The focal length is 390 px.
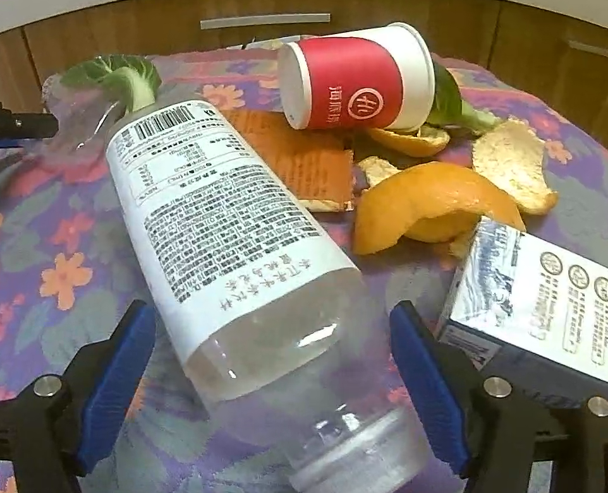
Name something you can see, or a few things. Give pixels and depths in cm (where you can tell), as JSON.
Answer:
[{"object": "orange packet", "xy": [301, 162], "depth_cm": 21.1}, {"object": "clear plastic bottle", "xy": [238, 257]}, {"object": "white carton", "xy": [567, 314], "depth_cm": 11.9}]

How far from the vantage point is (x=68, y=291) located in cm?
17.3

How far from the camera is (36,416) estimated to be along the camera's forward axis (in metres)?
0.06

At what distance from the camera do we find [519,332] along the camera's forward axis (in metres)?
0.12

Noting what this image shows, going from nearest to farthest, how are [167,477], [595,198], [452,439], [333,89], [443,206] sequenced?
[452,439], [167,477], [443,206], [333,89], [595,198]

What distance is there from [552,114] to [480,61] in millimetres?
211

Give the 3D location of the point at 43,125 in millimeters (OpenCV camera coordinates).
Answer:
(-182, -82, 219)

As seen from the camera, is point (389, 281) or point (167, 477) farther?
point (389, 281)

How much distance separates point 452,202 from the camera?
16.0 cm

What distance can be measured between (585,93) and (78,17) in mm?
746

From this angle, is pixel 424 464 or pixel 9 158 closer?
pixel 424 464

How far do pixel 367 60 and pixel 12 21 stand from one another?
42.5cm

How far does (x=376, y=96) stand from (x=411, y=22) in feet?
0.93

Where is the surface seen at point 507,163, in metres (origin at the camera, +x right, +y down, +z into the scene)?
(0.122, -0.047, 0.205)

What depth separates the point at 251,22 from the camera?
0.37 meters

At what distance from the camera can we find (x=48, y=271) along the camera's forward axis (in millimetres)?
180

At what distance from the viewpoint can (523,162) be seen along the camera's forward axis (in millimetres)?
206

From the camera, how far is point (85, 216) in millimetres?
206
